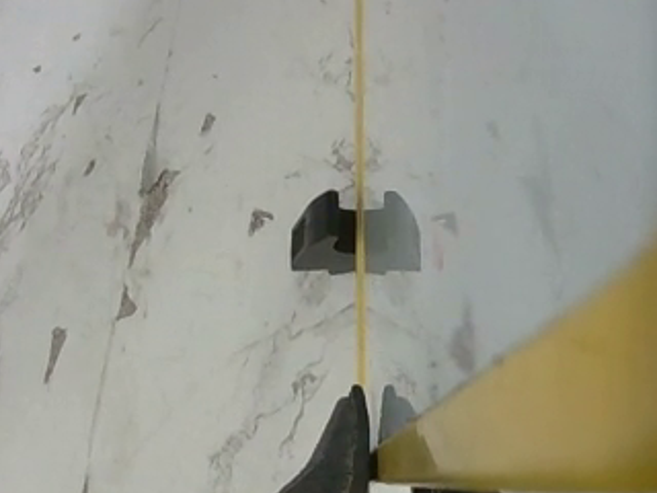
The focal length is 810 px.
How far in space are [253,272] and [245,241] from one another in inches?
0.45

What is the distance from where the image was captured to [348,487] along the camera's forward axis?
0.092m

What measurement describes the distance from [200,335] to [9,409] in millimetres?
93

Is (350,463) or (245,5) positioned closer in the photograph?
(350,463)

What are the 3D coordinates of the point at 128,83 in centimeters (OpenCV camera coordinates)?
(-7.5, -6.1, 31.5)

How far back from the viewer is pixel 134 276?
0.956ft

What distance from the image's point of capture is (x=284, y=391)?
0.814 feet

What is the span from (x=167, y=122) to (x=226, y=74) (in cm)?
2.9

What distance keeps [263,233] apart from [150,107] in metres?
0.076

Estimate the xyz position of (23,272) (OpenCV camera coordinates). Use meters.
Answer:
(-0.117, 0.010, 0.323)

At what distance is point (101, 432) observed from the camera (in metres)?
0.283

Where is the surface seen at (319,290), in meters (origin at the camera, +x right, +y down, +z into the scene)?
(-0.002, 0.014, 0.249)

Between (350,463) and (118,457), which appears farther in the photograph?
(118,457)

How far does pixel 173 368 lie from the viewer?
0.895 ft

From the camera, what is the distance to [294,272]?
256 millimetres

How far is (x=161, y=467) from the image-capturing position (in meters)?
0.267

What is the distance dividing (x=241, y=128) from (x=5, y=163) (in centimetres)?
12.0

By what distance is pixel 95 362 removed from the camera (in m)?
0.292

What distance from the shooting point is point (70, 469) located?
0.942 feet

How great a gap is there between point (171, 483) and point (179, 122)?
4.96 inches
